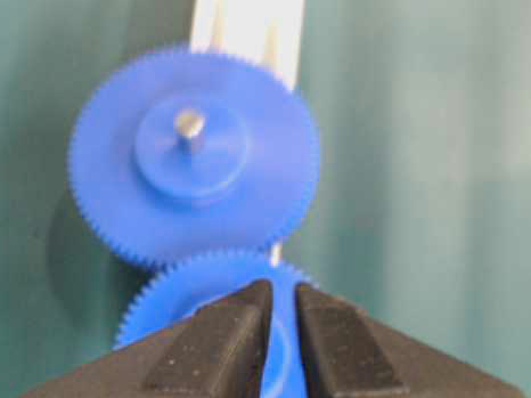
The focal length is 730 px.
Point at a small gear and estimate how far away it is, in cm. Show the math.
Position in the image: (194, 155)
Edges: (70, 174), (316, 131)
Size in the image = √((316 − 70)² + (174 − 131)²) = 250 px
Real size ≈ 11.8 cm
Distance = focal length × real size / size in the image = 730 × 11.8 / 250 = 34.5 cm
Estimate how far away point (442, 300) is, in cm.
38.5
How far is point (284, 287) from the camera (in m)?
0.308
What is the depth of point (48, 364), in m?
0.370
